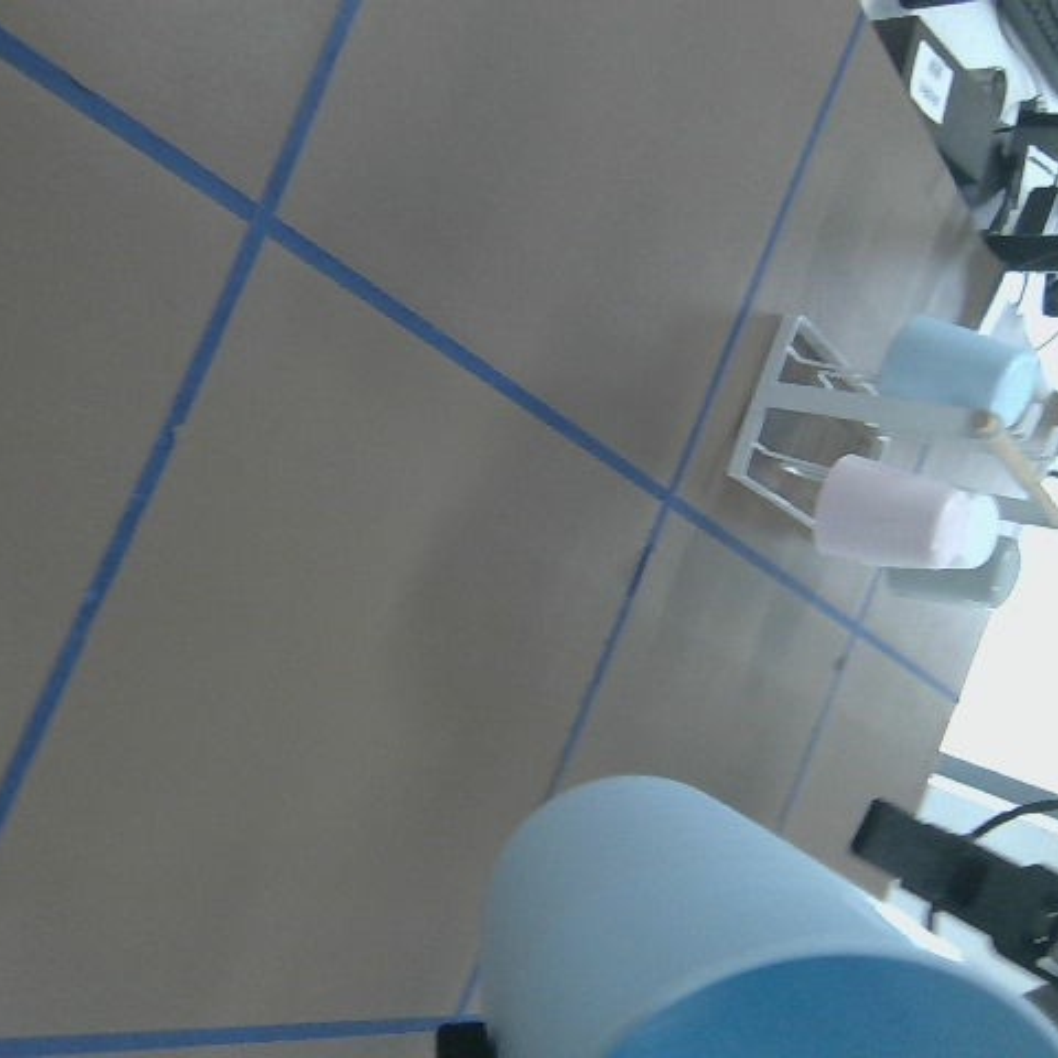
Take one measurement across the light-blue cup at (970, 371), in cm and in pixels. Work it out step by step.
True size ≈ 10.6 cm
Endpoints: (886, 351), (1036, 388)
Size in pixels = √((1036 − 886)² + (388 − 351)²) = 154 px
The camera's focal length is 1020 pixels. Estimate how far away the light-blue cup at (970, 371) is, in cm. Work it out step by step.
Depth = focal length × true size / size in pixels = 1020 × 10.6 / 154 = 70.2 cm
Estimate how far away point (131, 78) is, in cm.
40.9
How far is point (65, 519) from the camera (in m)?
0.431
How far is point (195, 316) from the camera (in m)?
0.452
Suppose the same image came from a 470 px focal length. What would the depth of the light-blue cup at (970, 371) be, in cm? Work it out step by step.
Depth = focal length × true size / size in pixels = 470 × 10.6 / 154 = 32.4 cm
